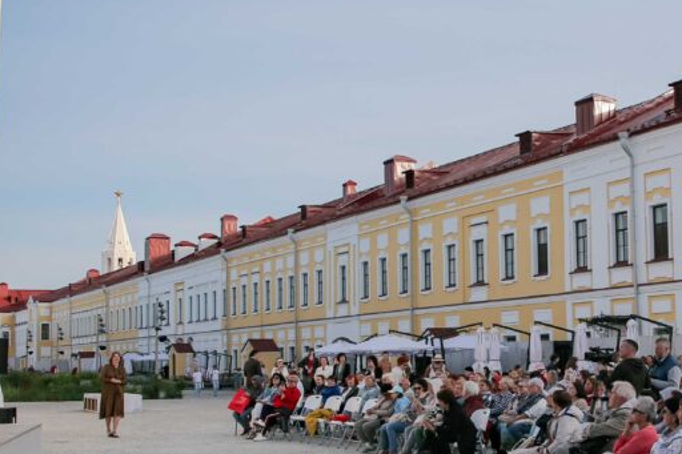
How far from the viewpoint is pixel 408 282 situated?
45.4m

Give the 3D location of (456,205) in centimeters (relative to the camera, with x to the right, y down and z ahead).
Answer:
(486, -90, 4220)

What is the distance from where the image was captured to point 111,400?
2484 centimetres

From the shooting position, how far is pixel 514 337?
37.6 meters

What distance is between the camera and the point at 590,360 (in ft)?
84.7

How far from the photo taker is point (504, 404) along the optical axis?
684 inches

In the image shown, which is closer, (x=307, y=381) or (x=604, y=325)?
(x=604, y=325)

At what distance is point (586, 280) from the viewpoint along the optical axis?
1356 inches

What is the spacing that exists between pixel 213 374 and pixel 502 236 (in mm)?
27123

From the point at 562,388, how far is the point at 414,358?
28399 mm

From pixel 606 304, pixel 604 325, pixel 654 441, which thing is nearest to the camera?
pixel 654 441

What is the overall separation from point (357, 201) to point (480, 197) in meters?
16.1

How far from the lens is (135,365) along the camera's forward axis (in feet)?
267

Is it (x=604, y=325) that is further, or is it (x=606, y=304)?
(x=606, y=304)

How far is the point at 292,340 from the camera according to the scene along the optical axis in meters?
56.0

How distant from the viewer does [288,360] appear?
56.5 metres

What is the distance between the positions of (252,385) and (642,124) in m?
15.6

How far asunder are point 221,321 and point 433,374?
47130mm

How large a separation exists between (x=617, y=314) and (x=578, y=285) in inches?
111

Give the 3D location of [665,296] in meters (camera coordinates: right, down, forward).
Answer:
(10.26, 2.16, 30.77)

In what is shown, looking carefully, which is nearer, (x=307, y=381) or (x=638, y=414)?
(x=638, y=414)

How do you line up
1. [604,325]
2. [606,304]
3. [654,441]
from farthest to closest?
[606,304]
[604,325]
[654,441]

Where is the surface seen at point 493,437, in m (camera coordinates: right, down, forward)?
(2.55, 3.54, 16.57)
